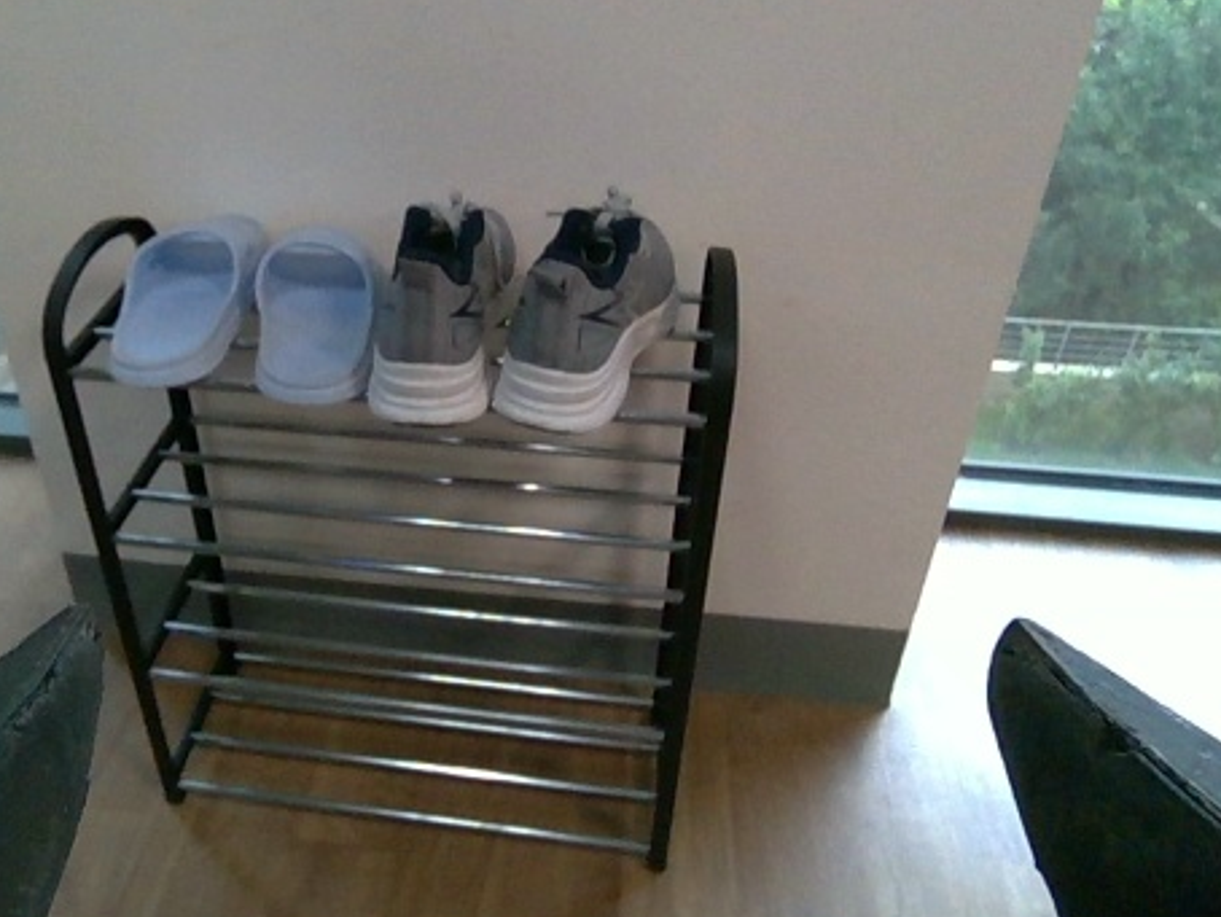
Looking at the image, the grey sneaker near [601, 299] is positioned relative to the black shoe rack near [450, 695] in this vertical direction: up.
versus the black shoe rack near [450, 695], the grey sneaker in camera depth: closer
